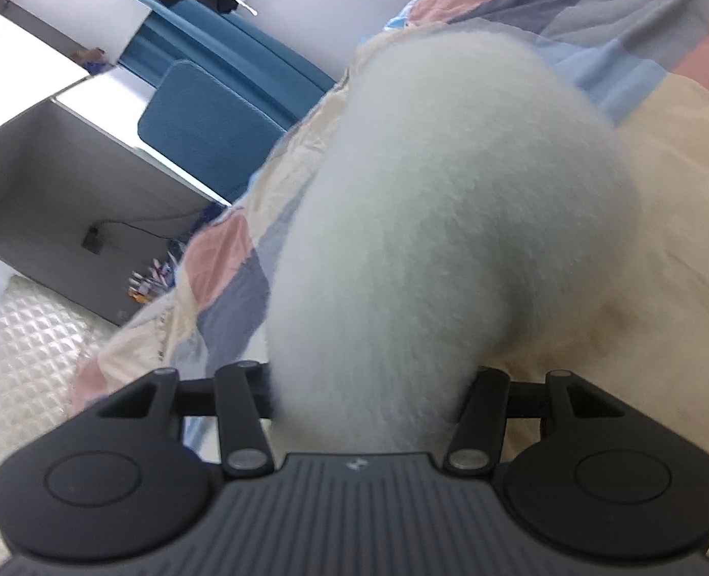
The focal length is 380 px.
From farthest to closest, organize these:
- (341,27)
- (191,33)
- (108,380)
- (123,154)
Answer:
(341,27), (191,33), (123,154), (108,380)

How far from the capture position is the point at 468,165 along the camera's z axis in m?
0.079

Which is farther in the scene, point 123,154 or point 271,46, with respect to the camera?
point 271,46

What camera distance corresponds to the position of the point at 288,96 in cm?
174.5

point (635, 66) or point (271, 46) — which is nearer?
point (635, 66)

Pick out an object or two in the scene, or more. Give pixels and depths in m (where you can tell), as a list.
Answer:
- blue padded chair (210, 132): 1.182 m
- quilted white mat (12, 352)

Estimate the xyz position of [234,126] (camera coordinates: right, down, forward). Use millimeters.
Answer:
(-421, -553, 1181)

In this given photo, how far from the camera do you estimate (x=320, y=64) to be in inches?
71.49

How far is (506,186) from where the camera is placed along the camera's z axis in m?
0.078

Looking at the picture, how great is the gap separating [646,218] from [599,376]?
8.2 cm

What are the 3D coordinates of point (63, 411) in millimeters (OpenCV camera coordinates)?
(-816, 366, 791)

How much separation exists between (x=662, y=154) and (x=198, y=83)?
1307 millimetres

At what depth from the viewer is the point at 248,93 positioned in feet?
5.660

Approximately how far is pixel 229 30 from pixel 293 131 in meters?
1.432

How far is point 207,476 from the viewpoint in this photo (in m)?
0.053

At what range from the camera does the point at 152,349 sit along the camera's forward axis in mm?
725

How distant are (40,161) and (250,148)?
87.4cm

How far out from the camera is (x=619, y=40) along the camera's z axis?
0.180m
